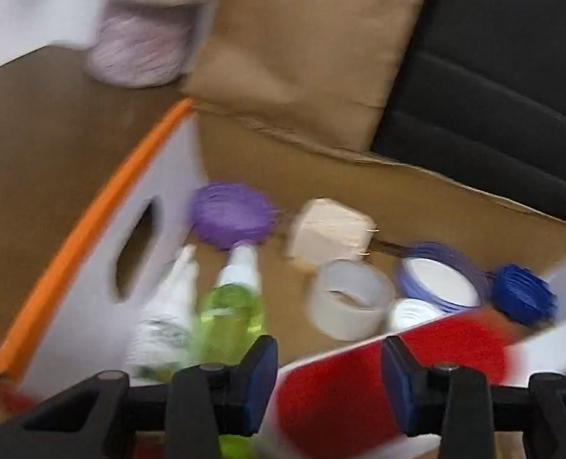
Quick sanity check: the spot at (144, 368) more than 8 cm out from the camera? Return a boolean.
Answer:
True
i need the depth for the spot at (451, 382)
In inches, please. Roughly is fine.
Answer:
Roughly 4 in.
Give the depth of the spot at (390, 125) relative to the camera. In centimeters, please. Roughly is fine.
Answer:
Roughly 43 cm.
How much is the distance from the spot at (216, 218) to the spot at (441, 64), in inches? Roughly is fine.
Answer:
Roughly 10 in.
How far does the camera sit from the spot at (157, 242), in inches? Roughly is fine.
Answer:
Roughly 9 in.
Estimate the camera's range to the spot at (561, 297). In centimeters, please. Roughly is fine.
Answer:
Roughly 32 cm.
